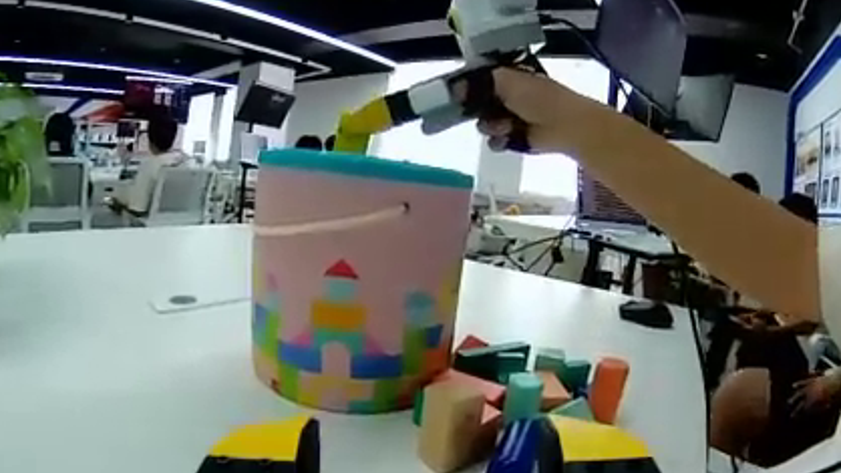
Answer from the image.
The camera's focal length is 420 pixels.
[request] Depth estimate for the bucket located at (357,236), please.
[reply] Looks like 29.9 centimeters.
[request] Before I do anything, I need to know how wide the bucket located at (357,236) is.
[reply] 16.9 centimeters wide.
